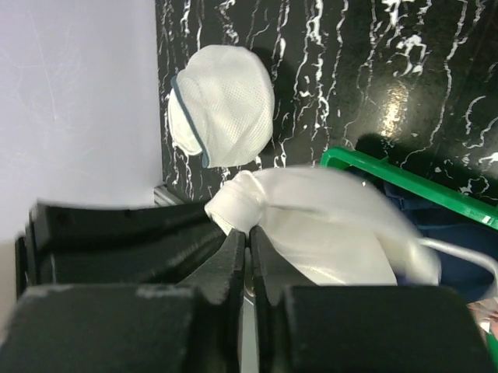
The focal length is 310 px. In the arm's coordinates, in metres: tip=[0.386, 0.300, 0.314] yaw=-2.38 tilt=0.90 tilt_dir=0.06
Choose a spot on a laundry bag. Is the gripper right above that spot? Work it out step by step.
Laundry bag: at (224, 105)
Going straight down, the gripper lands at: (278, 215)
Gap right in the picture ≈ -0.253 m
Gap up in the picture ≈ 0.038 m
Picture right, in the arm's axes = (cos(yaw), sin(yaw)) = (cos(-2.38), sin(-2.38)) = (-0.724, -0.690)
Picture up, in the arm's axes = (-sin(yaw), cos(yaw)) = (0.690, -0.724)
Move = gap right × picture right + gap up × picture up = -0.253 × (-0.724, -0.690) + 0.038 × (0.690, -0.724) = (0.209, 0.147) m
Goal = tip + move = (0.386, 0.300) + (0.209, 0.147) = (0.595, 0.447) m
Length of the move = √(0.209² + 0.147²) = 0.256 m
Lined up (within 0.02 m)? 0.256 ≥ 0.02, so no
